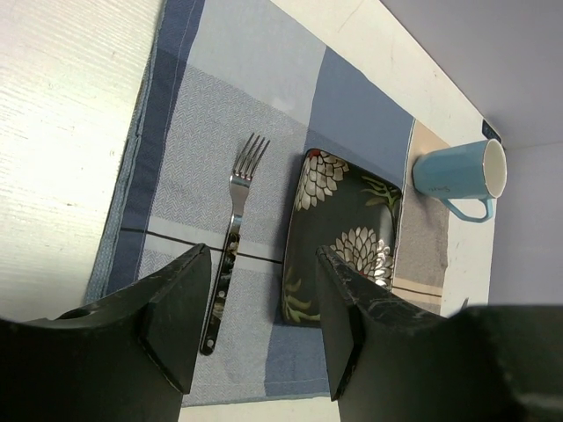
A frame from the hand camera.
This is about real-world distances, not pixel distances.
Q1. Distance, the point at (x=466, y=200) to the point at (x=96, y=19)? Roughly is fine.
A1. About 659 mm.

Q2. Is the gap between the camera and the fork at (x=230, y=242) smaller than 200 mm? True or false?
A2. False.

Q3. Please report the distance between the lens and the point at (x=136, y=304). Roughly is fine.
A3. About 83 mm.

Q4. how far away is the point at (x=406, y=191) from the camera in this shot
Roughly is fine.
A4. About 531 mm.

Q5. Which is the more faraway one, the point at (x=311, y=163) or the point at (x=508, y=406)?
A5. The point at (x=311, y=163).

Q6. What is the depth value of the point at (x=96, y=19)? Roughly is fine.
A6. About 270 mm.

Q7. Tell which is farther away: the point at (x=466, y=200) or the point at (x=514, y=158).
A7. The point at (x=514, y=158).

